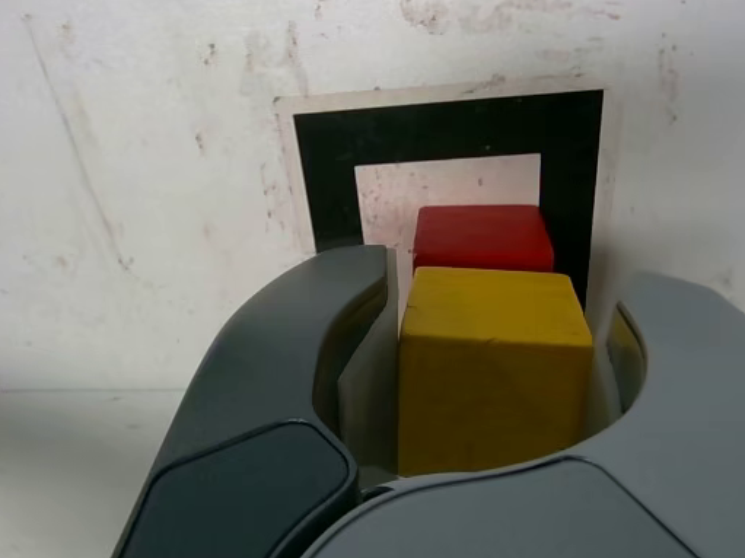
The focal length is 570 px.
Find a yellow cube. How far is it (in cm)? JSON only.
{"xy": [493, 367], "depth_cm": 11.3}
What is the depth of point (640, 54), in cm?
16.6
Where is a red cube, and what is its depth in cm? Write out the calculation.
Position in the image: (484, 239)
Edge pixels: (416, 234), (549, 238)
Size in the image = √((549 - 416)² + (238 - 234)²) = 133 px
Real size ≈ 3.9 cm
Distance from the camera = focal length · real size / size in the image = 570 · 3.9 / 133 = 16.7 cm
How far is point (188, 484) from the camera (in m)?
0.069
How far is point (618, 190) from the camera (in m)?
0.188
